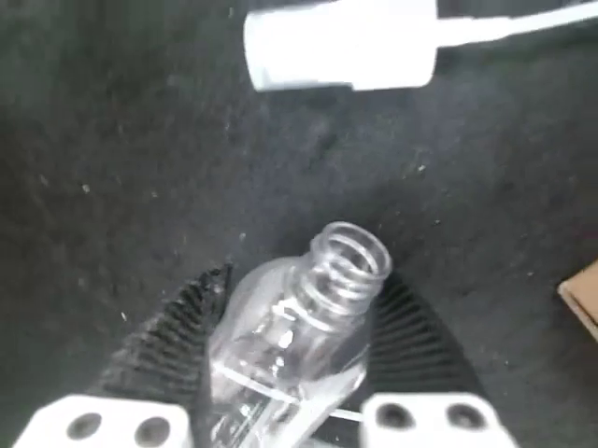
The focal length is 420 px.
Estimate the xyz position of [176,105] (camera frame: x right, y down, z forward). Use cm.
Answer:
(-3.2, -3.1, 11.6)

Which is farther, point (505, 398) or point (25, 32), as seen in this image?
point (505, 398)

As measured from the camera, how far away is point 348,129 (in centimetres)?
11.7

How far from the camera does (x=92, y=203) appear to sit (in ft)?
0.434

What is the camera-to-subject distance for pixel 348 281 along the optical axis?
0.364ft

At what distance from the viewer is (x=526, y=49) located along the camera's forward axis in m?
0.106

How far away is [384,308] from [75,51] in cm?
10.4

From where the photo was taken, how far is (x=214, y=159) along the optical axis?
12.3 centimetres

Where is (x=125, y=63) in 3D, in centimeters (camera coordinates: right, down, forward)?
(-4.4, -4.1, 11.2)

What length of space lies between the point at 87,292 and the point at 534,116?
150mm

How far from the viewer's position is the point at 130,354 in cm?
9.2

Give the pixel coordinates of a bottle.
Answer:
(281, 346)

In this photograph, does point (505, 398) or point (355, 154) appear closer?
point (355, 154)

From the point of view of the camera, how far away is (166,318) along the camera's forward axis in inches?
4.07

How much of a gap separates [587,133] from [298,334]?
0.312ft

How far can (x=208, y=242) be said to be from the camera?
0.137m

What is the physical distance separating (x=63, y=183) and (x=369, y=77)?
0.313ft
